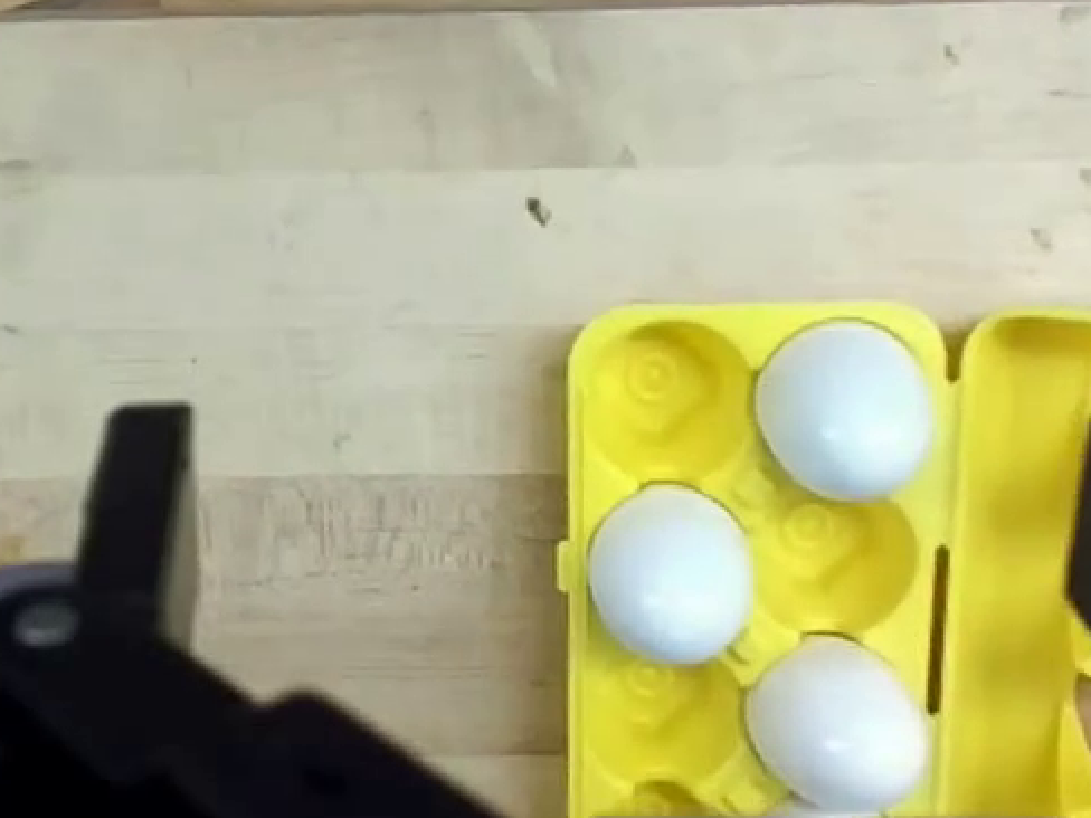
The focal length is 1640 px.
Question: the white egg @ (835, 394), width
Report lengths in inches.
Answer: 1.7 in wide.

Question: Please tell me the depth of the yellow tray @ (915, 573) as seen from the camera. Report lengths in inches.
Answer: Its depth is about 18.1 in.

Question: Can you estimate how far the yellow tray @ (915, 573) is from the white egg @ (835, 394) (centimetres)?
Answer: Somewhere around 6.8 cm.

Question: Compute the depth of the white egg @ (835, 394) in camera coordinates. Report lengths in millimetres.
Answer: About 430 mm from the camera.

